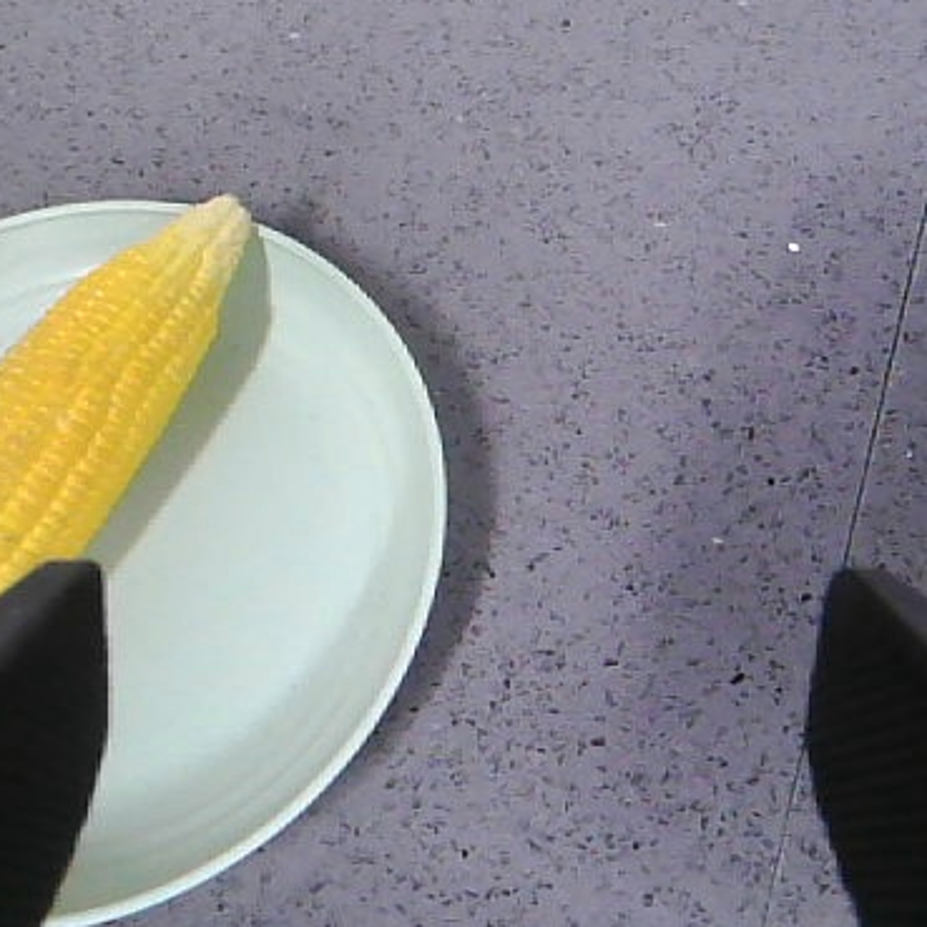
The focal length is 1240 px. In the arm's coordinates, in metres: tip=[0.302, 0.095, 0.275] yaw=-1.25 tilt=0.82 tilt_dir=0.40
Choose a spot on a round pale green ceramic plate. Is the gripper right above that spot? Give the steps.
Round pale green ceramic plate: at (272, 546)
Where the gripper would land: (512, 832)
Offset right in the image ≈ -0.065 m
Offset up in the image ≈ 0.072 m
Image right, in the arm's axes = (cos(yaw), sin(yaw)) = (cos(-1.25), sin(-1.25)) = (0.315, -0.949)
Image up, in the arm's axes = (-sin(yaw), cos(yaw)) = (0.949, 0.315)
Move = offset right × image right + offset up × image up = -0.065 × (0.315, -0.949) + 0.072 × (0.949, 0.315) = (0.048, 0.084) m
New position = tip + move = (0.302, 0.095) + (0.048, 0.084) = (0.350, 0.179) m
Length of the move = √(0.048² + 0.084²) = 0.097 m
Lined up (within 0.02 m)? 0.097 ≥ 0.02, so no
